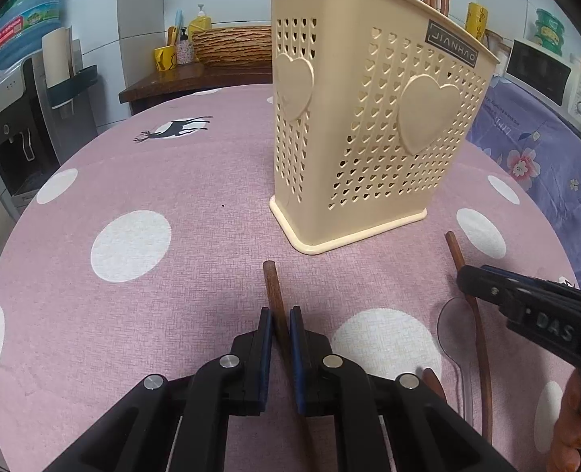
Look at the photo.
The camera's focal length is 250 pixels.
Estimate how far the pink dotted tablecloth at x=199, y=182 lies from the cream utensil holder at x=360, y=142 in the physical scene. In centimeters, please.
14.9 cm
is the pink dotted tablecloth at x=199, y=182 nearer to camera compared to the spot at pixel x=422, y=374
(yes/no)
No
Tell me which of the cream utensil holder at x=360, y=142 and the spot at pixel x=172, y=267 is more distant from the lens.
The spot at pixel x=172, y=267
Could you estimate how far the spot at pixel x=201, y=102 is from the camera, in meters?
0.361 m
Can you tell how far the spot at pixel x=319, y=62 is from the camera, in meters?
0.078 m
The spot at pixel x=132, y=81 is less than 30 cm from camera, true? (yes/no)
No
